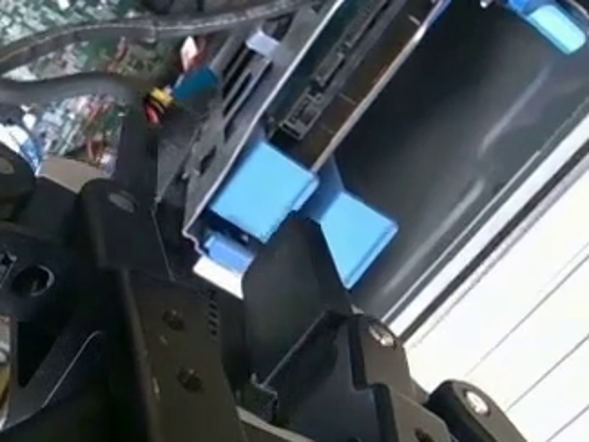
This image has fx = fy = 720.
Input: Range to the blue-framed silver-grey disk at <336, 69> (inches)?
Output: 8.0 in
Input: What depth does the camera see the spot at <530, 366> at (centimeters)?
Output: 44.2 cm
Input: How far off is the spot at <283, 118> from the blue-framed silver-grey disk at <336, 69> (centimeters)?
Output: 2.0 cm
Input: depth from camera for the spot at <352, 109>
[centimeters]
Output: 20.8 cm
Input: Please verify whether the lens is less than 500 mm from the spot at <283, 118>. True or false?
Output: True
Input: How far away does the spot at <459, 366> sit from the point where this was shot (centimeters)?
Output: 44.0 cm
